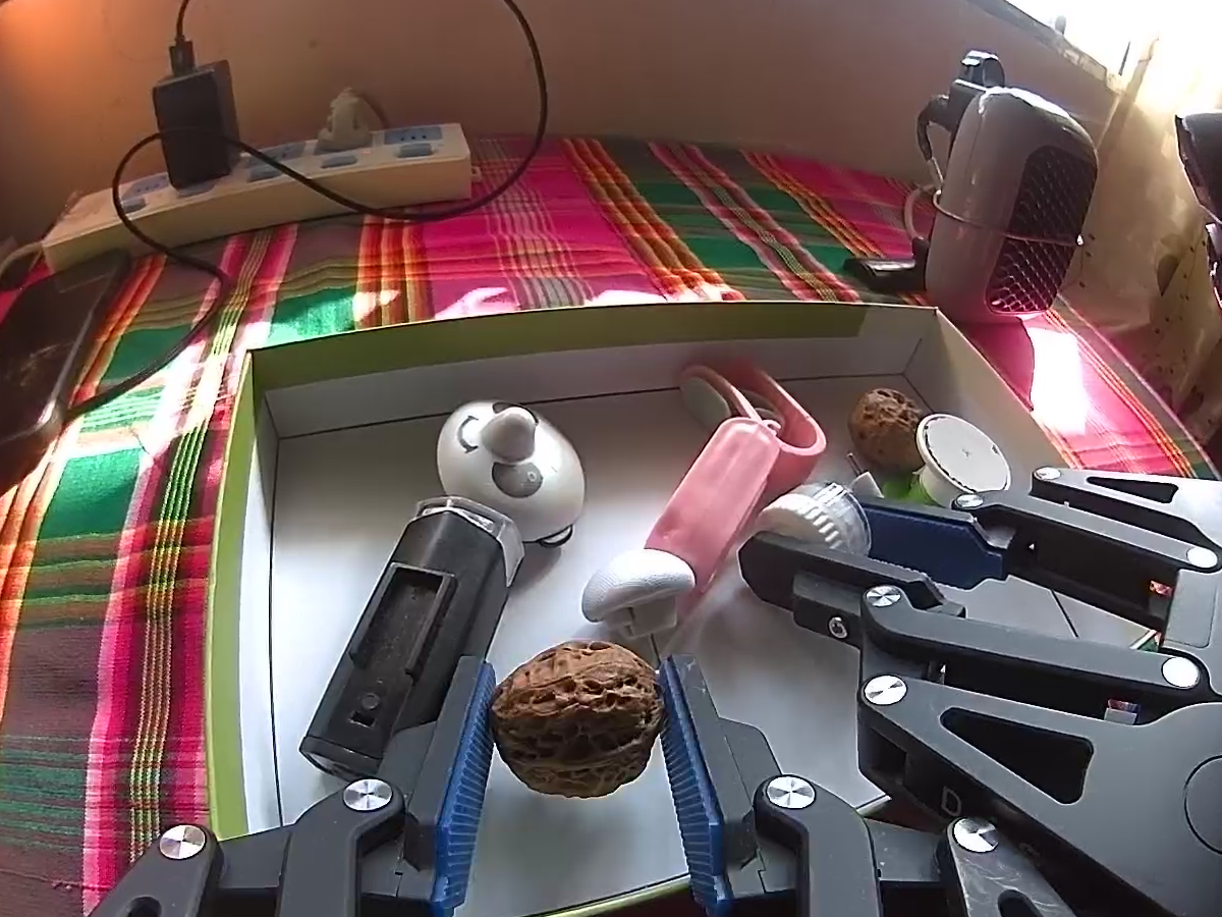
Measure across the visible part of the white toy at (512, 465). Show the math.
Real size ≈ 4.1 cm
Edges: (445, 424), (581, 508)
Apparent size = sqrt((581 - 445)^2 + (508 - 424)^2) = 160 px
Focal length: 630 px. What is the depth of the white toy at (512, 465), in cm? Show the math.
Distance = focal length * real size / apparent size = 630 * 4.1 / 160 = 16.1 cm
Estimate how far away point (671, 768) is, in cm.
10.2
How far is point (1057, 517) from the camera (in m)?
0.111
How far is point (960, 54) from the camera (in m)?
0.353
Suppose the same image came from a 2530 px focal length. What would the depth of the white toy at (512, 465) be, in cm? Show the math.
Distance = focal length * real size / apparent size = 2530 * 4.1 / 160 = 64.8 cm
